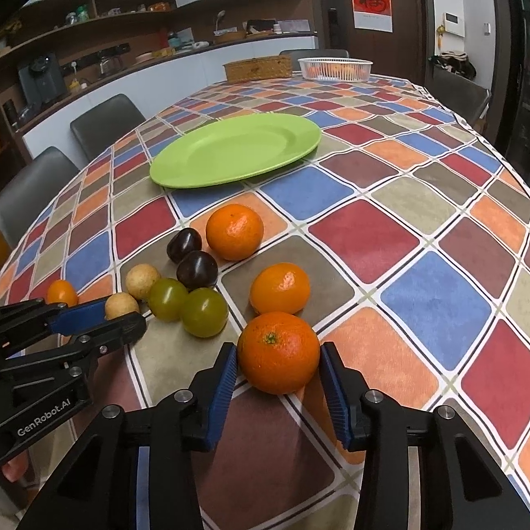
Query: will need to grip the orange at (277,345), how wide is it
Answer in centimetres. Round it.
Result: 4 cm
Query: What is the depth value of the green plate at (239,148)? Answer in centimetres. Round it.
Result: 29 cm
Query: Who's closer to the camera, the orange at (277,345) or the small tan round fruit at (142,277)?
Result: The orange
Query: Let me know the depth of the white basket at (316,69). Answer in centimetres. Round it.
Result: 61 cm
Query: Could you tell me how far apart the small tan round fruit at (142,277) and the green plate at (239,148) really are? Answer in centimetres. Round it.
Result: 22 cm
